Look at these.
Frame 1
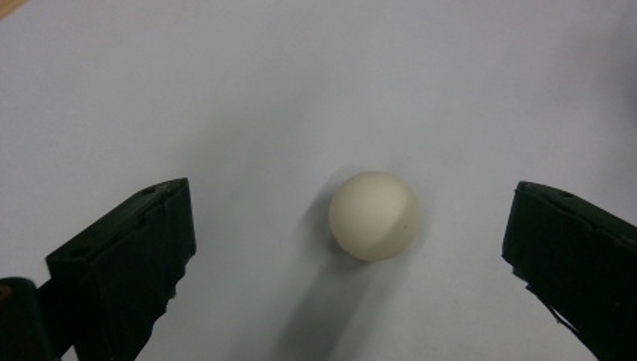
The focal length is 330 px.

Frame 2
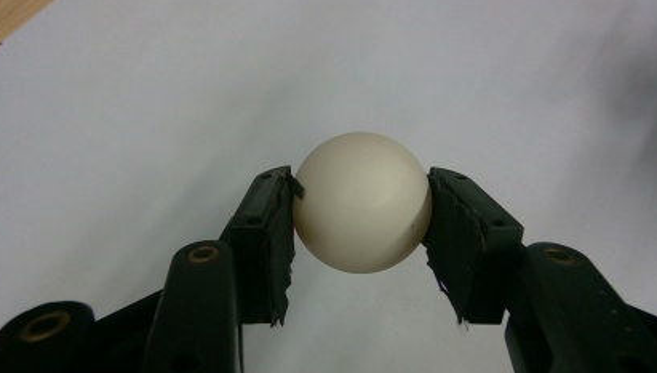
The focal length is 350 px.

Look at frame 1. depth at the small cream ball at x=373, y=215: 129 mm
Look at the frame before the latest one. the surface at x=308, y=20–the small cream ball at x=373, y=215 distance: 147 mm
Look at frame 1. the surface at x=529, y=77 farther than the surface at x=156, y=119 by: 29 mm
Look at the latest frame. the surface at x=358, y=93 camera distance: 229 mm
